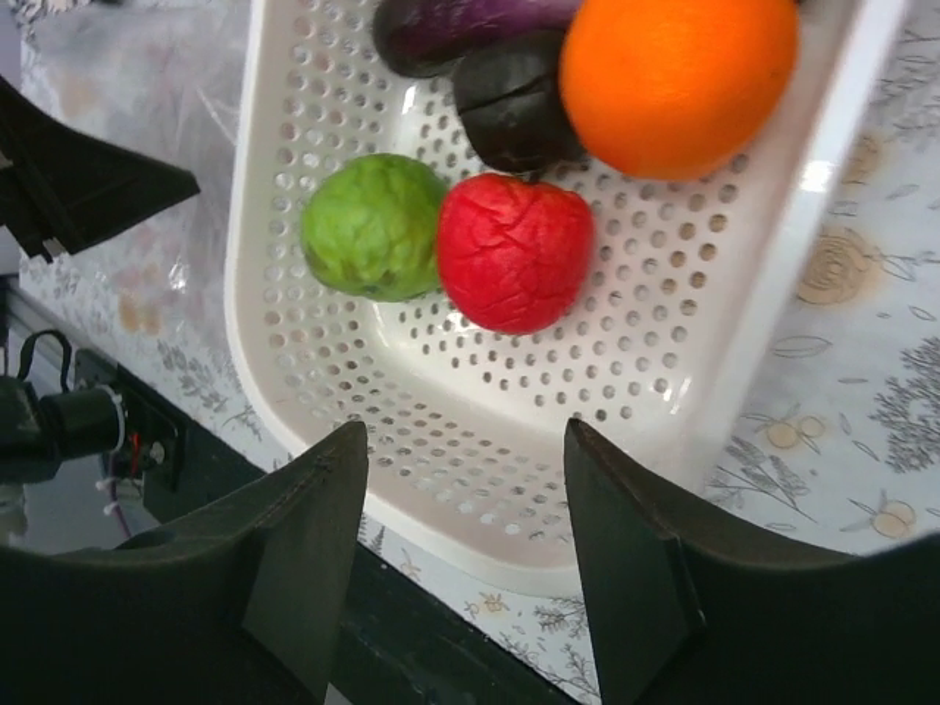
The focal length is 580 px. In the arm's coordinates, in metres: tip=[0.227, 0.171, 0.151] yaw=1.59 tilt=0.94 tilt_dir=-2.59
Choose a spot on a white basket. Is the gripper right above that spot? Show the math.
White basket: pixel (464, 407)
Spot straight below the gripper: (639, 378)
Offset right in the picture ≈ -0.092 m
Offset up in the picture ≈ -0.022 m
Picture right, in the arm's axes = (cos(yaw), sin(yaw)) = (cos(1.59), sin(1.59)) = (-0.019, 1.000)
Picture up, in the arm's axes = (-sin(yaw), cos(yaw)) = (-1.000, -0.019)
Move = offset right × picture right + offset up × picture up = -0.092 × (-0.019, 1.000) + (-0.022) × (-1.000, -0.019) = (0.024, -0.092) m
New position = tip + move = (0.227, 0.171) + (0.024, -0.092) = (0.251, 0.079) m
Length of the move = √(0.024² + (-0.092)²) = 0.095 m
Lined up (within 0.02 m)? 0.095 ≥ 0.02, so no
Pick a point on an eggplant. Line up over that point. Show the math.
Eggplant: pixel (507, 99)
Spot straight below the gripper: (639, 378)
Offset right in the picture ≈ -0.037 m
Offset up in the picture ≈ 0.113 m
Picture right, in the arm's axes = (cos(yaw), sin(yaw)) = (cos(1.59), sin(1.59)) = (-0.019, 1.000)
Picture up, in the arm's axes = (-sin(yaw), cos(yaw)) = (-1.000, -0.019)
Move = offset right × picture right + offset up × picture up = -0.037 × (-0.019, 1.000) + 0.113 × (-1.000, -0.019) = (-0.112, -0.039) m
New position = tip + move = (0.227, 0.171) + (-0.112, -0.039) = (0.115, 0.132) m
Length of the move = √((-0.112)² + (-0.039)²) = 0.119 m
Already lined up (within 0.02 m)? 0.119 ≥ 0.02, so no
